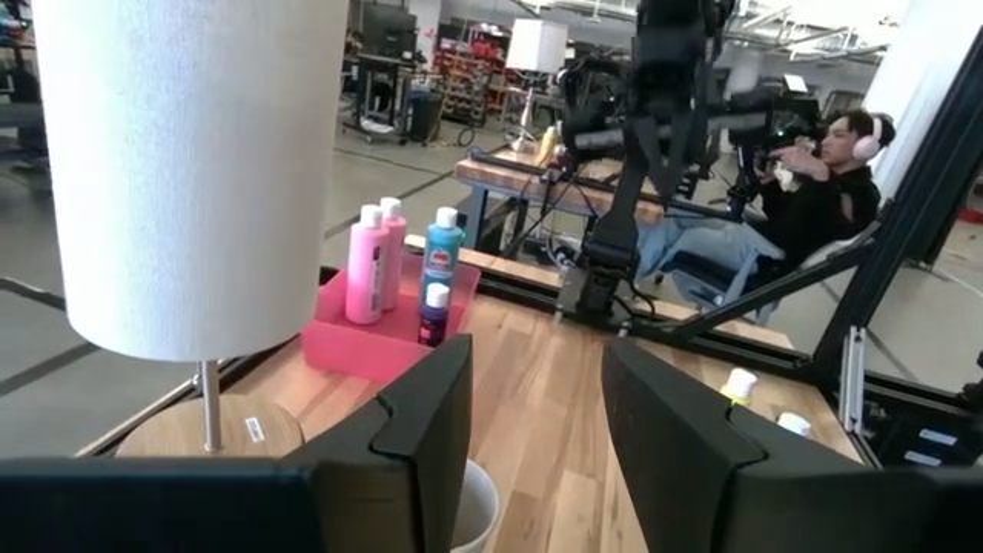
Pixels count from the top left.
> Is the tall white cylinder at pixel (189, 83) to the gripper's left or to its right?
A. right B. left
B.
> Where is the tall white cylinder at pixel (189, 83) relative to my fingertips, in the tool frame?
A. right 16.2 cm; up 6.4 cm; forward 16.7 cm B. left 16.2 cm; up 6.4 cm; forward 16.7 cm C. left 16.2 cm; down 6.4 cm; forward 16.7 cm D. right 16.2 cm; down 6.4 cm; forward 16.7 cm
B.
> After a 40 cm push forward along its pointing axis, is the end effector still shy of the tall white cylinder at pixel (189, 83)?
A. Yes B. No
B.
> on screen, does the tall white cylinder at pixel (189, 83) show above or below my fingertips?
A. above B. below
A.
